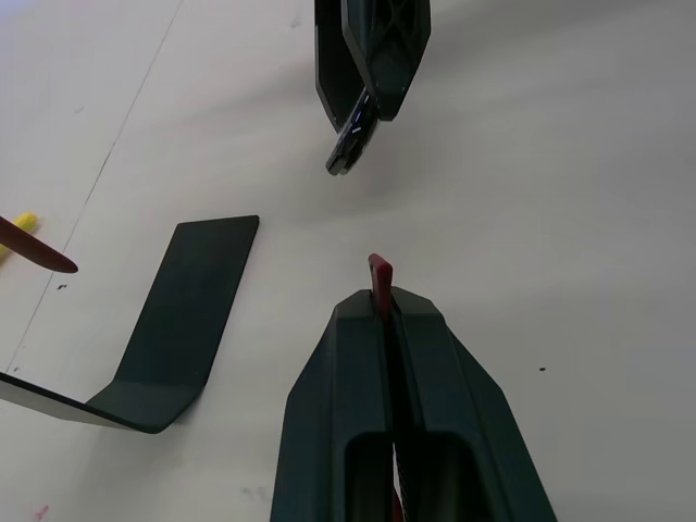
How far do you reckon the spot at pixel 374,82 is from the spot at pixel 151,330?
a. 0.114m
b. 0.076m
c. 0.253m
d. 0.170m
-> d
I want to know how far the spot at pixel 374,82 is from the camera.
a. 0.416m
b. 0.075m
c. 0.235m
d. 0.133m
-> d
the depth at the spot at pixel 386,237?
a. 0.199m
b. 0.613m
c. 0.421m
d. 0.290m
-> a
Could you check if the spot at pixel 218,228 is closer to the camera than 0.2m?
a. No
b. Yes
-> a
Guess how far the spot at pixel 375,372 is from the lens.
a. 0.173m
b. 0.106m
c. 0.065m
-> c
What's the distance from my viewpoint to the spot at pixel 376,271?
a. 0.045m
b. 0.083m
c. 0.152m
d. 0.024m
-> b
